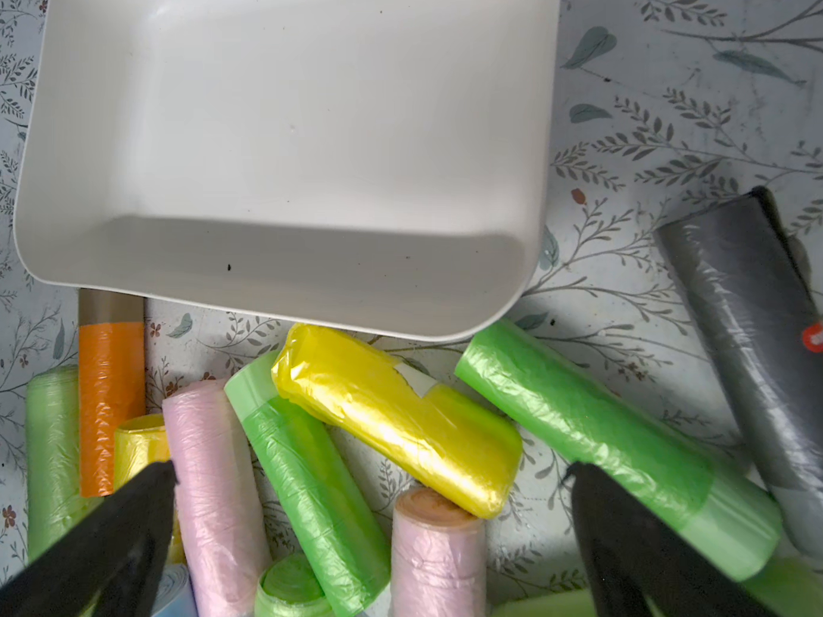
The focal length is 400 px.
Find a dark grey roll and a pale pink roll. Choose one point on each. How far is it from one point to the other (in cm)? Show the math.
Dark grey roll: at (748, 264), depth ≈ 18.1 cm
Pale pink roll: at (439, 535), depth ≈ 20.8 cm
Difference in the image plane ≈ 18.9 cm
Depth difference = 20.8 - 18.1 = 2.7 cm
Straight-line distance = √(difference in the image plane² + depth difference²) = √(18.9² + 2.7²) = 19.1 cm
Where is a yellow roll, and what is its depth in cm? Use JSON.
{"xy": [141, 435], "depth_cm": 27.6}
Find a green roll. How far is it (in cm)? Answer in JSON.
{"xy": [340, 535], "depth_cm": 23.1}
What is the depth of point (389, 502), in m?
0.26
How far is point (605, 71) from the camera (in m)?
0.24
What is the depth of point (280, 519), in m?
0.29
